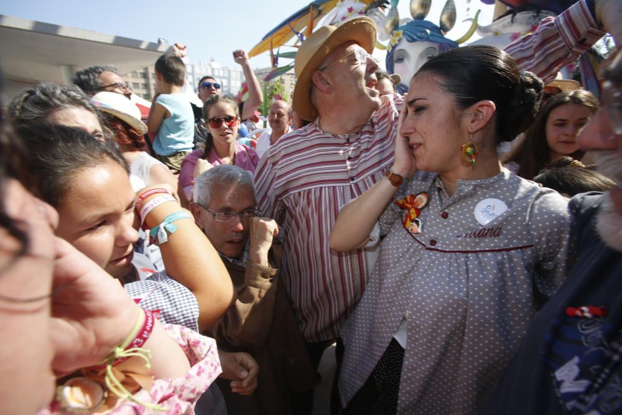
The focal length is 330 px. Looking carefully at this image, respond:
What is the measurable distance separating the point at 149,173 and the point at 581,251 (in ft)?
7.76

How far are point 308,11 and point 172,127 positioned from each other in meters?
8.04

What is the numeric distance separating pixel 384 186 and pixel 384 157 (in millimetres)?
523

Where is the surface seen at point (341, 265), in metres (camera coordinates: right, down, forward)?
(0.18, 0.34, 1.92)

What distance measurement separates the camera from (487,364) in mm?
1268

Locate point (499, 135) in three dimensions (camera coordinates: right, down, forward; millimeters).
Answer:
(853, -324, 1480)

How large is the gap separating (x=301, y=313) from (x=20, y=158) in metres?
1.87

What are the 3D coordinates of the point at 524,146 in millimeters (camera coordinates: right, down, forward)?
(1787, -510, 2732)

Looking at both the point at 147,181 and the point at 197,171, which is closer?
the point at 147,181

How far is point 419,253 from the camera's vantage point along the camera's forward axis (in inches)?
56.9

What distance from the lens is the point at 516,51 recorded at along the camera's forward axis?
2.15m

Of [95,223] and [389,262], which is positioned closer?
[95,223]

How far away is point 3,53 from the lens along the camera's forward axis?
633 centimetres

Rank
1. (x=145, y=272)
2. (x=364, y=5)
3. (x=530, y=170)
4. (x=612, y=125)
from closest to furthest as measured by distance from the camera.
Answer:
(x=612, y=125) → (x=145, y=272) → (x=530, y=170) → (x=364, y=5)

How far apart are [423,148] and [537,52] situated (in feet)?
4.49

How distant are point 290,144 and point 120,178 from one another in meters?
1.18

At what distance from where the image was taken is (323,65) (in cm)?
211

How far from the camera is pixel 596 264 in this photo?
2.92ft

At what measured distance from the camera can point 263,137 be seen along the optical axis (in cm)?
539

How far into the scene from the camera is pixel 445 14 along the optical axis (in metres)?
7.19

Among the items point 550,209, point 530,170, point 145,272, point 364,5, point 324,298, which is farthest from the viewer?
point 364,5

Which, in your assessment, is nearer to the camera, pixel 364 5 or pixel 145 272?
pixel 145 272

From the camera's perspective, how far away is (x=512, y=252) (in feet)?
4.09
